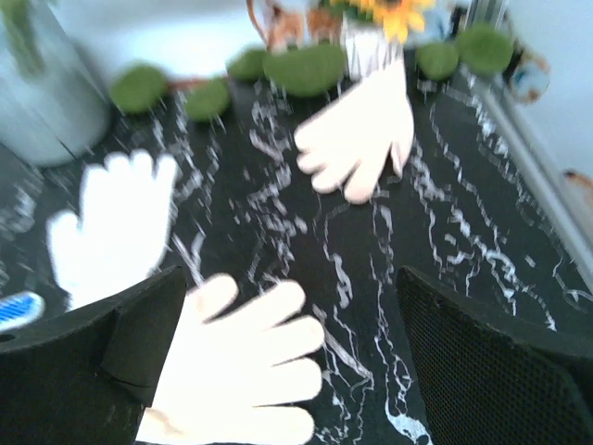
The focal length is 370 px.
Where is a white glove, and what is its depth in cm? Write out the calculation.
Location: (117, 222)
Endpoints: (47, 248), (170, 203)
Size in pixels = sqrt((170 - 47)^2 + (248 - 203)^2) = 131 px
Real size: about 14.9 cm
Distance = focal length * real size / size in pixels = 370 * 14.9 / 131 = 42.1 cm
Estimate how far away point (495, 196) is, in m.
0.368
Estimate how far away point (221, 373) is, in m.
0.301
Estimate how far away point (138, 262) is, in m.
0.376
